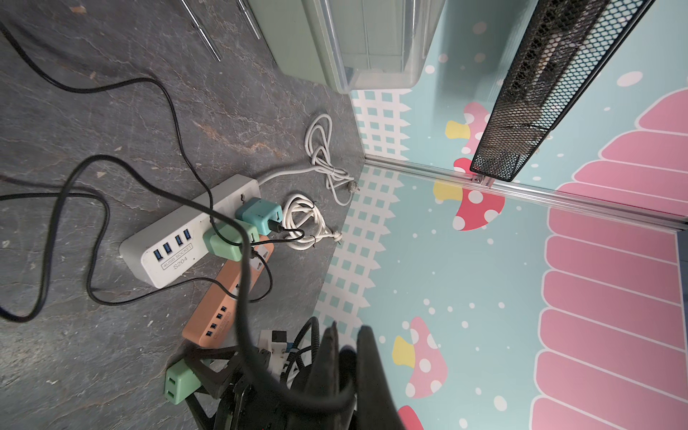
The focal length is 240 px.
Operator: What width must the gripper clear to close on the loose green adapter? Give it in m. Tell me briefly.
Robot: I'd put it at 0.044m.
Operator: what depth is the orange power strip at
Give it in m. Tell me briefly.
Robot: Approximately 0.333m.
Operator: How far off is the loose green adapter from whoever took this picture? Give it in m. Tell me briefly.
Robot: That's 0.296m.
